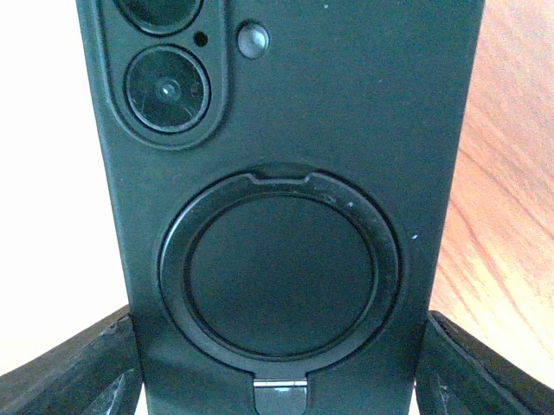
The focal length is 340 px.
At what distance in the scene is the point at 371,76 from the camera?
0.06 m

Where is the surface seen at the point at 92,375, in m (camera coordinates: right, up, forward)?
(-0.034, -0.031, 0.062)

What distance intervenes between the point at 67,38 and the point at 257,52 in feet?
0.55

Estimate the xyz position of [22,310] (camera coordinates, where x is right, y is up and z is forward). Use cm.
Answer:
(-16.1, -6.6, 21.1)

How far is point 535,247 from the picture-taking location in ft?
0.46

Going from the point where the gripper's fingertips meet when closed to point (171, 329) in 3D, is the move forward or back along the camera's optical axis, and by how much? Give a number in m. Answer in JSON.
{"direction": "back", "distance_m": 0.018}

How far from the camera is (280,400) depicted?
8.3 cm

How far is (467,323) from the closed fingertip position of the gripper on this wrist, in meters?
0.10

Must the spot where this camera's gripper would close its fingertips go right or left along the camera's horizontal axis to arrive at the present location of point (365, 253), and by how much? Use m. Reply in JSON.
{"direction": "right", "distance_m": 0.018}

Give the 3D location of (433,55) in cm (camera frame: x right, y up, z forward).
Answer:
(2.8, 2.7, 6.1)

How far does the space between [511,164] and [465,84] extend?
0.10 metres

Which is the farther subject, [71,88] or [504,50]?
[71,88]

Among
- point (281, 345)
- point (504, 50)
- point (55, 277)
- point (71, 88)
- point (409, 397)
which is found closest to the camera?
point (409, 397)

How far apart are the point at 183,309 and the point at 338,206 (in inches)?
1.64

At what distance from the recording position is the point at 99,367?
0.07 metres

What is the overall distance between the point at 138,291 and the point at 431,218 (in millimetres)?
66

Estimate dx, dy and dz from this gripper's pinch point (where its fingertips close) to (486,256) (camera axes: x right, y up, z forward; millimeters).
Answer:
(89, 11, 49)

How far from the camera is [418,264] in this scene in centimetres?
7.4

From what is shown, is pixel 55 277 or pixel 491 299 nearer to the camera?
pixel 491 299

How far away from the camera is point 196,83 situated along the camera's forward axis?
61 mm

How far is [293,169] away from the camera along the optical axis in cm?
6.7

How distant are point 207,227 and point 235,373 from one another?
3.8 centimetres

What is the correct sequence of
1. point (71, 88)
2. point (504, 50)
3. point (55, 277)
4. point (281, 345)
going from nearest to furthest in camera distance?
point (281, 345)
point (504, 50)
point (71, 88)
point (55, 277)

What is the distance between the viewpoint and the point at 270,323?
0.254 ft

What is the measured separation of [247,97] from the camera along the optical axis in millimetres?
63

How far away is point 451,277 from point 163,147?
137mm

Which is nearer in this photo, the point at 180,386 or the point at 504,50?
the point at 180,386
